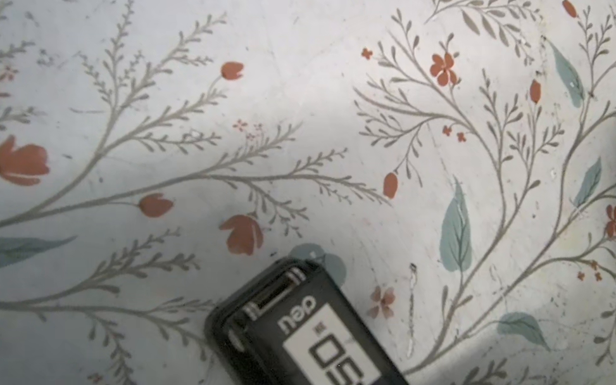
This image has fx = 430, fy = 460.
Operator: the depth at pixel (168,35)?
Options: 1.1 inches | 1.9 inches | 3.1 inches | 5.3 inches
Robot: 5.3 inches
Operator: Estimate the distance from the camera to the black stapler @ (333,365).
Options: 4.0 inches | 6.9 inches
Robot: 4.0 inches
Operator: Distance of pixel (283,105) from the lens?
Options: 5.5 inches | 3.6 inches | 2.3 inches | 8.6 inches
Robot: 5.5 inches
